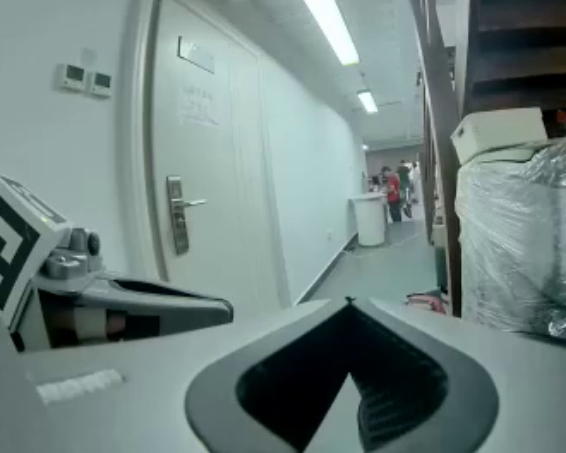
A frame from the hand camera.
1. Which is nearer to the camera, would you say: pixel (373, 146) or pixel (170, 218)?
pixel (170, 218)
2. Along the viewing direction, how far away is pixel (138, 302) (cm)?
15.5
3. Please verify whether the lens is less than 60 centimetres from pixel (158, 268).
no
